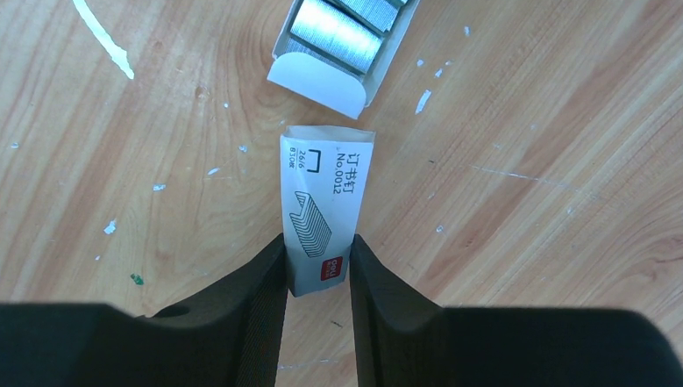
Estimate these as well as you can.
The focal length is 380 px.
Could you check if the surface at (142, 301) is closer to the camera than 9 cm?
[A] Yes
[B] No
[B] No
Could you check if the surface at (345, 351) is closer to the camera than 39 cm?
[A] No
[B] Yes
[B] Yes
Could you check if the surface at (138, 182) is closer to the camera than 8.5 cm?
[A] Yes
[B] No
[B] No
